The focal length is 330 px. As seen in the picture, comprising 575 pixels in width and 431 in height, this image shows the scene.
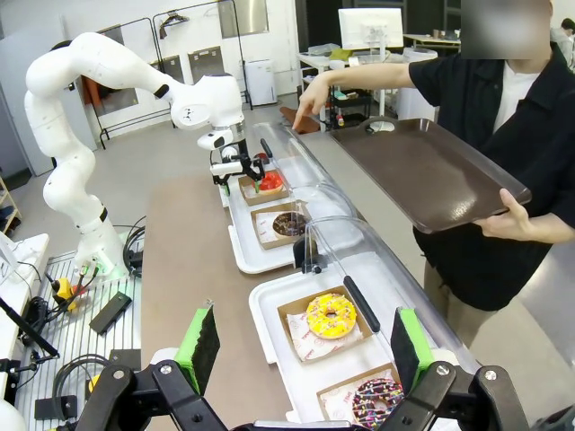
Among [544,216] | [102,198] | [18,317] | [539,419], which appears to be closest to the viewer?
[544,216]

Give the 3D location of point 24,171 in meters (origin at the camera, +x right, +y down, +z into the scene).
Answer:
(-3.626, -0.700, 3.468)

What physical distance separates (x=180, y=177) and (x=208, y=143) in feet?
1.267

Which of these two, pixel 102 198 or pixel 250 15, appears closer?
pixel 102 198

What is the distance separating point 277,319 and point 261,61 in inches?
152.97

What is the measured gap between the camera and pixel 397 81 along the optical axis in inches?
29.38

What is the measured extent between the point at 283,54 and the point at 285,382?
431.8cm

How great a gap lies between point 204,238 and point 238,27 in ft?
12.404

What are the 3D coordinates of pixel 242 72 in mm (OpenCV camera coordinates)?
(-593, -1981, 3998)

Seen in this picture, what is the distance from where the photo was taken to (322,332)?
0.564 metres

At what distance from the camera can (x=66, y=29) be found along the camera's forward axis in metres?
2.865

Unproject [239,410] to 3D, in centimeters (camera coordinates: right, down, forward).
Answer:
(-8.1, 31.9, 49.0)

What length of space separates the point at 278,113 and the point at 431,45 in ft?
7.249

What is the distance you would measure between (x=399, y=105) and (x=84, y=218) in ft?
10.276

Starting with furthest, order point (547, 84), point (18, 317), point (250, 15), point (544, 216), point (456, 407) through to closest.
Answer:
point (250, 15) → point (18, 317) → point (544, 216) → point (547, 84) → point (456, 407)

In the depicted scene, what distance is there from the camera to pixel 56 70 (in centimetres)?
58.4

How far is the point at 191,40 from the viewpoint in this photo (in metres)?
3.576

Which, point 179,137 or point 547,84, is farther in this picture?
point 179,137

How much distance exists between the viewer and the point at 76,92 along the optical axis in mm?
3277

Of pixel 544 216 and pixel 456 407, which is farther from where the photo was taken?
pixel 544 216

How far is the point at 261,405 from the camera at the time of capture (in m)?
0.496

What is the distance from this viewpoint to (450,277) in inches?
30.29

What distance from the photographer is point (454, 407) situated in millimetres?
85
